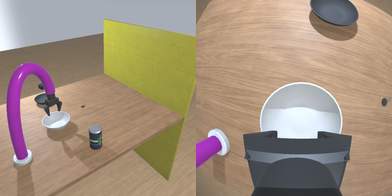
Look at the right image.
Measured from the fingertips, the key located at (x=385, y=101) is 10.8 in away.
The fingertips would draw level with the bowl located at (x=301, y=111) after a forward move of 3.6 in.
